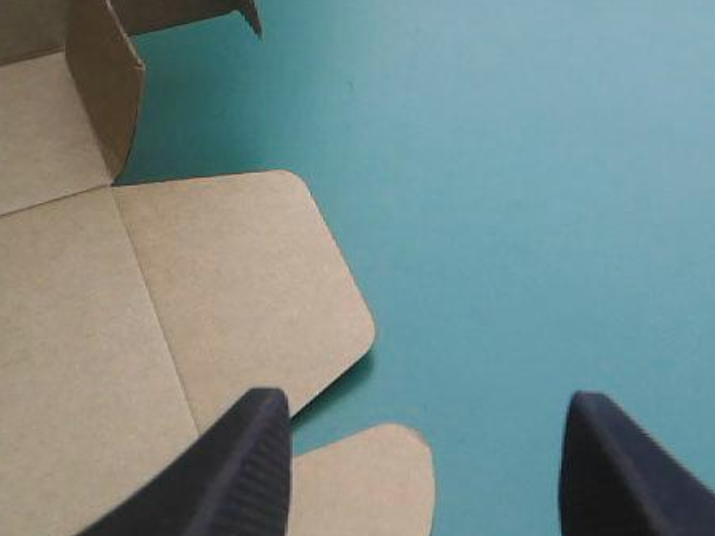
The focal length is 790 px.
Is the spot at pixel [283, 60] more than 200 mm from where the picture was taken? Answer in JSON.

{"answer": true}

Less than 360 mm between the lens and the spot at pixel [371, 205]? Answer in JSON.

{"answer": false}

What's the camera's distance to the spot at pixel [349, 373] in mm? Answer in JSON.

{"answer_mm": 405}

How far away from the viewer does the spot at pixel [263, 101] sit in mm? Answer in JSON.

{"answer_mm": 551}

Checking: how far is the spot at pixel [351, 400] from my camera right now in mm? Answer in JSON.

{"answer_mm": 394}

